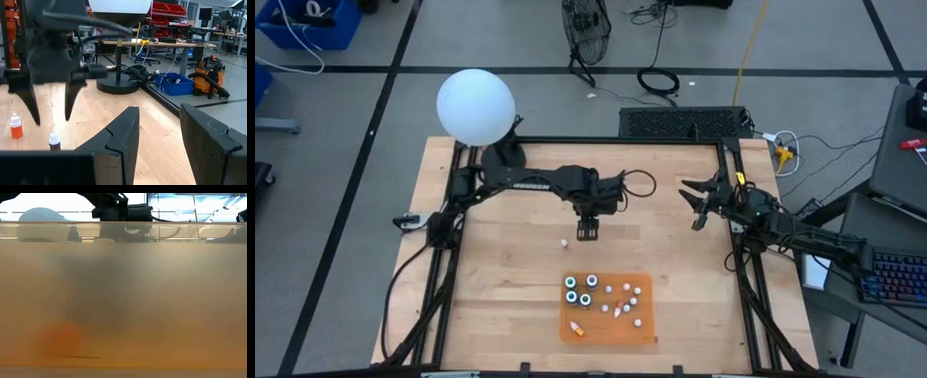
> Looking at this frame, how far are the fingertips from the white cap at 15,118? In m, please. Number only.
0.379
